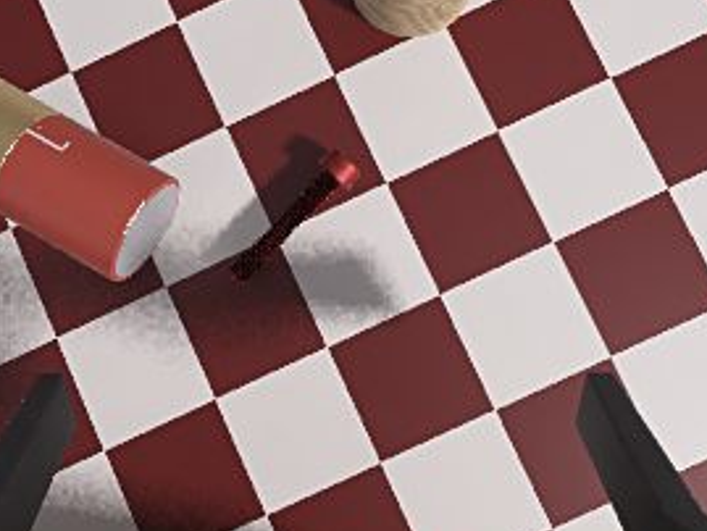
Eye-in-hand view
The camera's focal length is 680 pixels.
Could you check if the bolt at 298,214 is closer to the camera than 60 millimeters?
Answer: no
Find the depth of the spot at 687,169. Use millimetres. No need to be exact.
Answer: approx. 160 millimeters
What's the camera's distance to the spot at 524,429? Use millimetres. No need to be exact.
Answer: approx. 159 millimeters
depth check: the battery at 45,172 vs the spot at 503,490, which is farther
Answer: the spot at 503,490
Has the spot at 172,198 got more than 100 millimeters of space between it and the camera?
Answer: yes
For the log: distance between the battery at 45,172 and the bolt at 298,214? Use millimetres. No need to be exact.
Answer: approx. 54 millimeters
